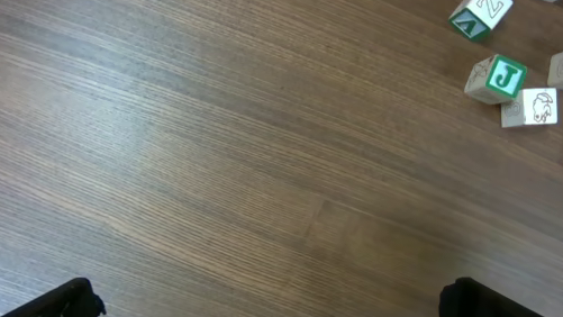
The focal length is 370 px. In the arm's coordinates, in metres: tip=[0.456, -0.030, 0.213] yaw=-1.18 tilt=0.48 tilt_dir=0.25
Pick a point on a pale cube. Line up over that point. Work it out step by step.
Pale cube: at (480, 11)
Where the gripper would land: (255, 210)
Error right in the picture ≈ 0.186 m
Error up in the picture ≈ 0.171 m
Picture right, in the arm's axes = (cos(yaw), sin(yaw)) = (cos(-1.18), sin(-1.18)) = (0.381, -0.925)
Picture up, in the arm's axes = (-sin(yaw), cos(yaw)) = (0.925, 0.381)
Move = error right × picture right + error up × picture up = 0.186 × (0.381, -0.925) + 0.171 × (0.925, 0.381) = (0.229, -0.107) m
Target = tip + move = (0.456, -0.030) + (0.229, -0.107) = (0.685, -0.137) m
Distance to move = √(0.229² + (-0.107)²) = 0.253 m
Lined up already (within 0.02 m)? 0.253 ≥ 0.02, so no
